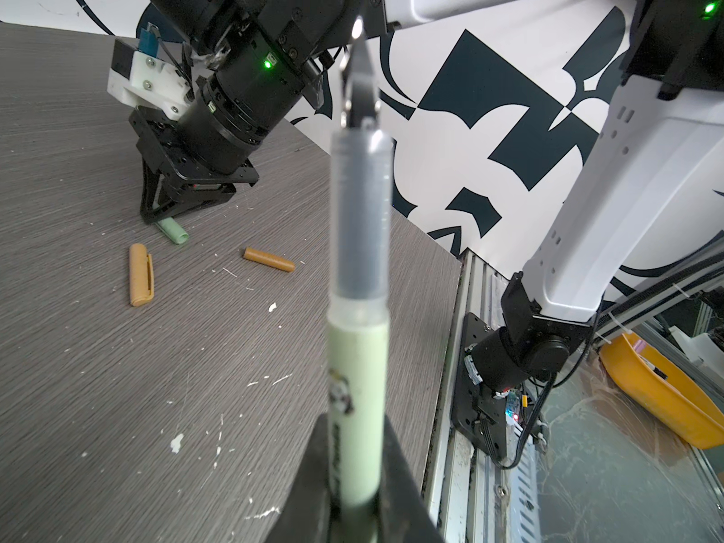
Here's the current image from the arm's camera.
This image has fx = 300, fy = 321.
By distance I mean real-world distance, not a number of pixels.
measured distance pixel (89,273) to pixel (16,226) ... 65 millimeters.
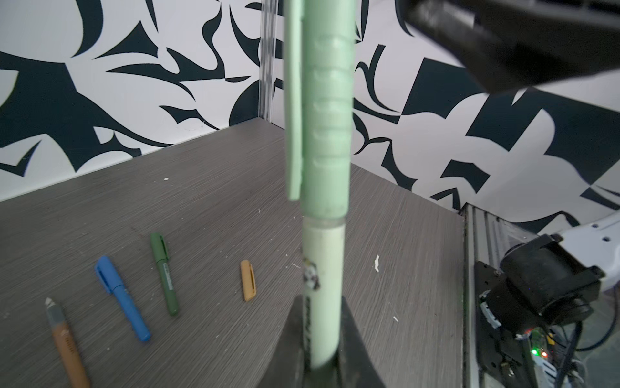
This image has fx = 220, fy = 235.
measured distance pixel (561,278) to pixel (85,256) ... 632 millimeters.
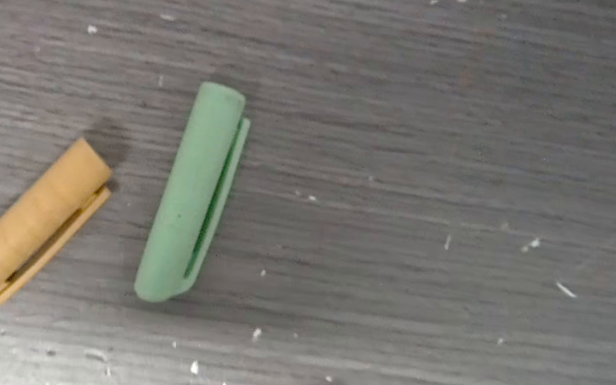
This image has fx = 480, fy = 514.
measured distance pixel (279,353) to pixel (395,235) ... 48 millimeters.
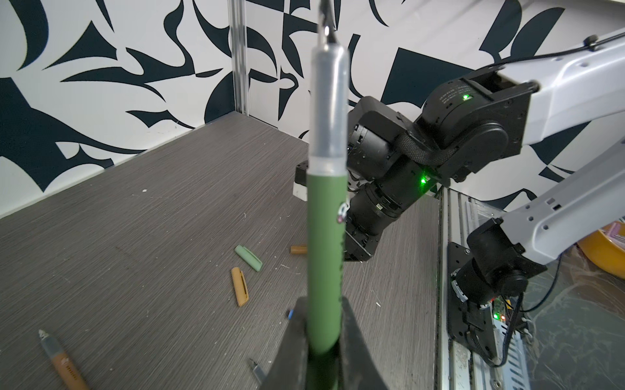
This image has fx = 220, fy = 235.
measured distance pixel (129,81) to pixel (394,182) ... 600 millimeters.
